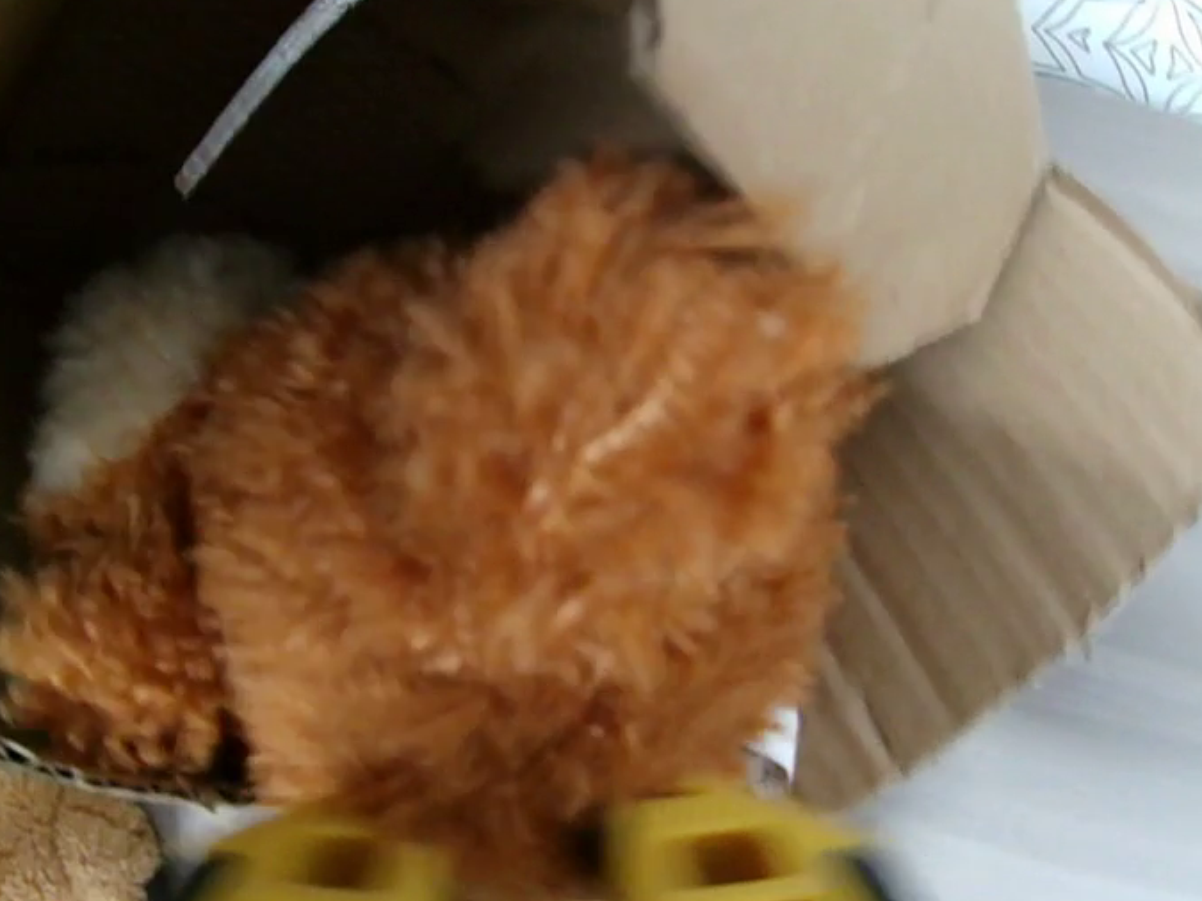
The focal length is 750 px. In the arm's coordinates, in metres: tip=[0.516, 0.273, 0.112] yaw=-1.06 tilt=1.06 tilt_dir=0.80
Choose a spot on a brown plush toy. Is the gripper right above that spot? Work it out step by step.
Brown plush toy: at (460, 526)
Where the gripper would land: (724, 771)
Error right in the picture ~ 0.005 m, ignoring height (the point only appears left of the landing spot because of the viewpoint)
Error up in the picture ~ 0.025 m
Picture right, in the arm's axes = (cos(yaw), sin(yaw)) = (cos(-1.06), sin(-1.06)) = (0.489, -0.872)
Picture up, in the arm's axes = (-sin(yaw), cos(yaw)) = (0.872, 0.489)
Move = error right * picture right + error up * picture up = 0.005 * (0.489, -0.872) + 0.025 * (0.872, 0.489) = (0.024, 0.008) m
Target = tip + move = (0.516, 0.273) + (0.024, 0.008) = (0.540, 0.281) m
Length of the move = sqrt(0.024**2 + 0.008**2) = 0.025 m
Lined up (within 0.02 m)? 0.025 >= 0.02, so no
